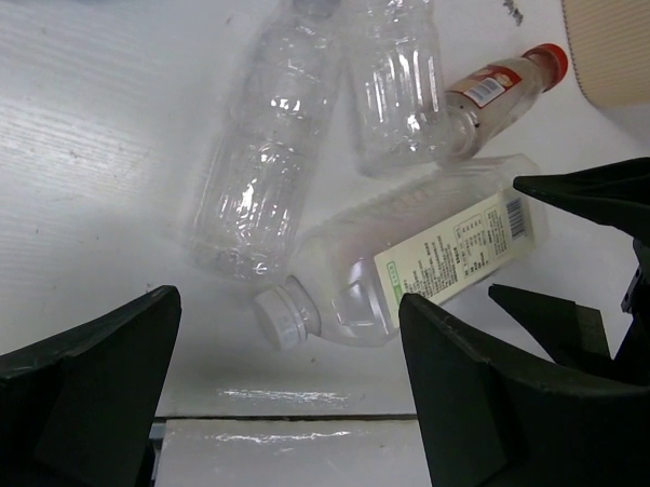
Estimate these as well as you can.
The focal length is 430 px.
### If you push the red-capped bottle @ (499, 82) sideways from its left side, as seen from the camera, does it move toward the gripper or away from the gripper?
away from the gripper

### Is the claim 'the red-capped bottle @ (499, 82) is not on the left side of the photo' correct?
yes

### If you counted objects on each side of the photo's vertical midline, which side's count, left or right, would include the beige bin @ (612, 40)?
right

